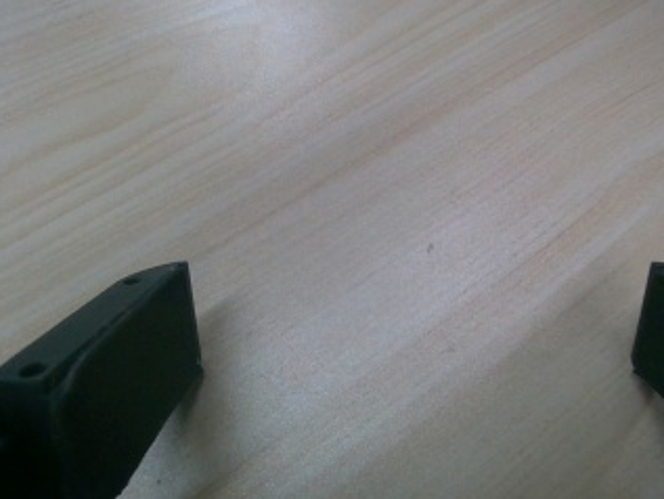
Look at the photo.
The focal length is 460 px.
Along the camera's viewing axis, the point at x=348, y=422 is 10cm out.
The camera is separated from the point at x=288, y=147 by 13cm.
In the real scene, the point at x=434, y=208 and the point at x=202, y=76 are separated by 8cm, point to point.
The depth of the point at x=443, y=170 is 12cm.
The z-distance from the camera to the point at x=493, y=361 is 10cm.
